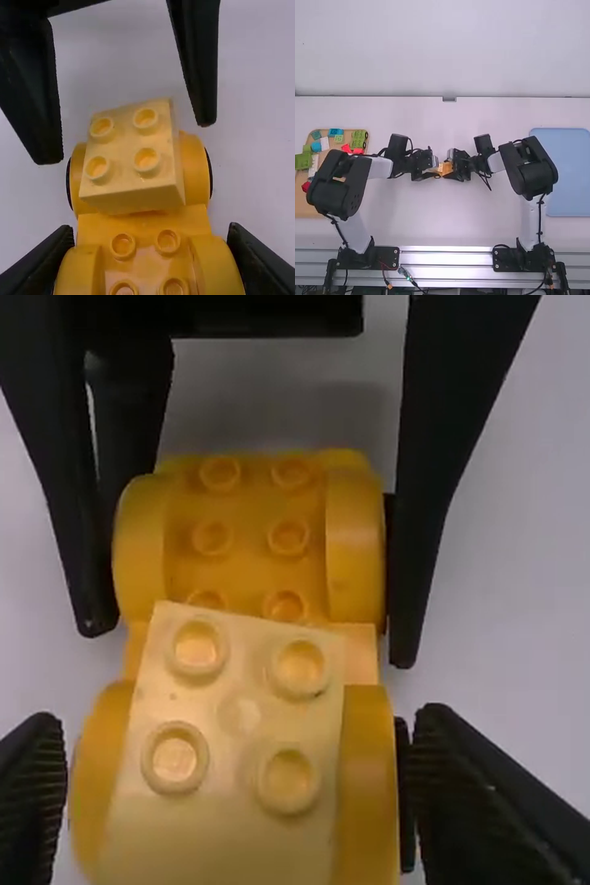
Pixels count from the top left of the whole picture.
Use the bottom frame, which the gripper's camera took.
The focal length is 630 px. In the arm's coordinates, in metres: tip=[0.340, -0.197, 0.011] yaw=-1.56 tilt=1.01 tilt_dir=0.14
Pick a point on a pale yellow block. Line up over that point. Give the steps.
Pale yellow block: pixel (228, 744)
Spot straight below the gripper: (239, 743)
Gap right in the image ≈ 0.000 m
Gap up in the image ≈ -0.001 m
Image right, in the arm's axes = (cos(yaw), sin(yaw)) = (cos(-1.56), sin(-1.56)) = (0.011, -1.000)
Image up, in the arm's axes = (-sin(yaw), cos(yaw)) = (1.000, 0.011)
Move = gap right × image right + gap up × image up = 0.000 × (0.011, -1.000) + (-0.001) × (1.000, 0.011) = (-0.001, 0.000) m
New position = tip + move = (0.340, -0.197) + (-0.001, 0.000) = (0.339, -0.197) m
Distance to move = √((-0.001)² + 0.000²) = 0.001 m
Lined up before the move (within 0.02 m)? 0.001 < 0.02, so yes
